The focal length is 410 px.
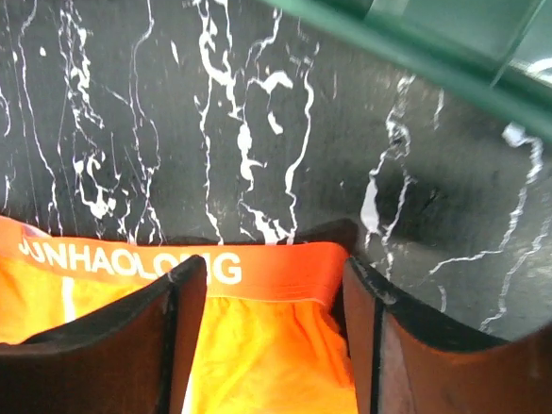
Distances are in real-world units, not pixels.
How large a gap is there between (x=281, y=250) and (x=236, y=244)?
31mm

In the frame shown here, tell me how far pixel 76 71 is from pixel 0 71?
0.236 feet

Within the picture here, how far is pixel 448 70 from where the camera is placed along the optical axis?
0.165m

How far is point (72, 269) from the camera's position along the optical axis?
29.2 centimetres

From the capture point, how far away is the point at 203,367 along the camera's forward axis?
0.252m

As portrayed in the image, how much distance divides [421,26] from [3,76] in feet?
0.894

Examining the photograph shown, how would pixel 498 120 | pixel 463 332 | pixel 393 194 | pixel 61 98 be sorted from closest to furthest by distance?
1. pixel 463 332
2. pixel 498 120
3. pixel 393 194
4. pixel 61 98

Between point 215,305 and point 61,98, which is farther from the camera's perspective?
point 61,98

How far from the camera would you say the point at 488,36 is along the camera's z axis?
6.26 inches

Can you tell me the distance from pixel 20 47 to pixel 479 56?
27.4 centimetres

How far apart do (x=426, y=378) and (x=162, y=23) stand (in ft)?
0.724

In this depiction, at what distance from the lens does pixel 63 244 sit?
0.290 m

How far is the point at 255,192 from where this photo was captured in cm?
22.3

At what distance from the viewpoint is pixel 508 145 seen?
16.6cm

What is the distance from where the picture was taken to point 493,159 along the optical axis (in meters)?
0.169

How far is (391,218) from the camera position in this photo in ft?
0.637

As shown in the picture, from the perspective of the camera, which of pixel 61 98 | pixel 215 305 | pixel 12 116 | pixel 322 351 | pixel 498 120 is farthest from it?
pixel 12 116

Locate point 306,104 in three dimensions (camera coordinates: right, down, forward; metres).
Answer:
(0.015, -0.050, 0.199)

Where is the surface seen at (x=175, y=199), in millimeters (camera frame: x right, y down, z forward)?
(-59, -4, 247)

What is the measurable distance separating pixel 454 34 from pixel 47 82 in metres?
0.243

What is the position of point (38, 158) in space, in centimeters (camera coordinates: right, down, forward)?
(-16.5, -3.3, 29.1)

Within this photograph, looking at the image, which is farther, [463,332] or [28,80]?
[28,80]
